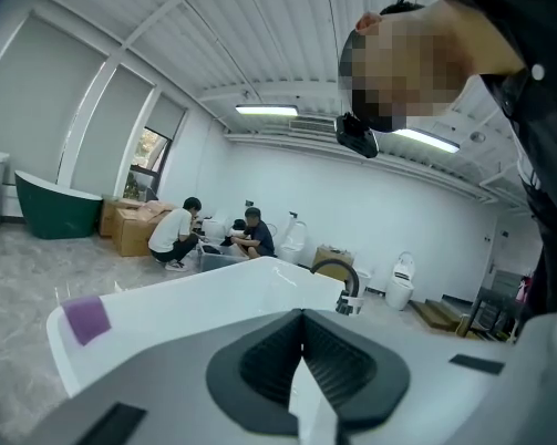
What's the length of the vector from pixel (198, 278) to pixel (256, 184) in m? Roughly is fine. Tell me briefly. approx 3.5 m
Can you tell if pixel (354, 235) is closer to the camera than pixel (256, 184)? yes
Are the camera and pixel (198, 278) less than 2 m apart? yes
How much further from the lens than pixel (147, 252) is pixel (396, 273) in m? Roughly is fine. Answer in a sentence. Depth difference is 0.7 m.
